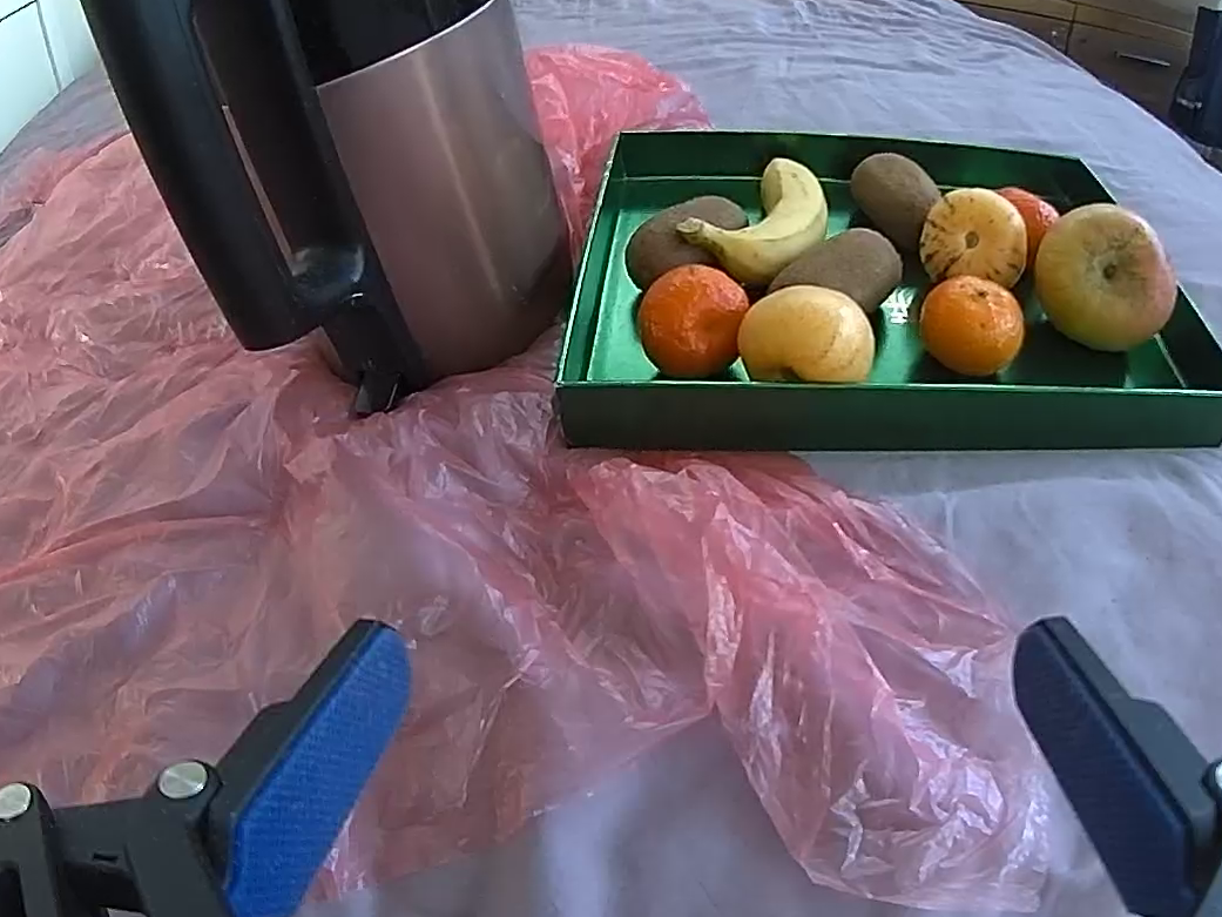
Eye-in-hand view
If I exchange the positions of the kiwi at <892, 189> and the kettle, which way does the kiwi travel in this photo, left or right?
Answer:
Left
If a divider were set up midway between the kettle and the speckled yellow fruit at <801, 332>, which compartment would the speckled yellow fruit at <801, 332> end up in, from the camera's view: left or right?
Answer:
Right
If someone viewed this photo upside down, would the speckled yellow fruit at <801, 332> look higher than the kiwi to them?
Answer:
Yes
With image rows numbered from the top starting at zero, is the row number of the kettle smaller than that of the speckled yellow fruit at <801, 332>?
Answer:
Yes
